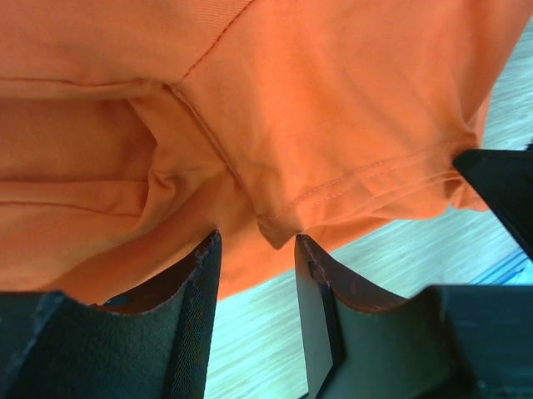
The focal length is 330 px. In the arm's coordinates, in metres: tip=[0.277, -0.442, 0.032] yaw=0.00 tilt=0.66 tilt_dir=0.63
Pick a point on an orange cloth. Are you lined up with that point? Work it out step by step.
Orange cloth: at (163, 122)
Going straight down, the gripper lands at: (251, 232)
Gap right in the picture ~ -0.034 m
Gap up in the picture ~ 0.058 m
Picture right, in the arm's axes = (cos(yaw), sin(yaw)) = (cos(0.00), sin(0.00)) = (1.000, 0.000)
Picture up, in the arm's axes = (-sin(yaw), cos(yaw)) = (0.000, 1.000)
Move = gap right * picture right + gap up * picture up = -0.034 * (1.000, 0.000) + 0.058 * (0.000, 1.000) = (-0.034, 0.058) m
Target = tip + move = (0.277, -0.442) + (-0.034, 0.058) = (0.243, -0.384) m
Length of the move = sqrt((-0.034)**2 + 0.058**2) = 0.067 m
Lined up (within 0.02 m)? 0.067 >= 0.02, so no
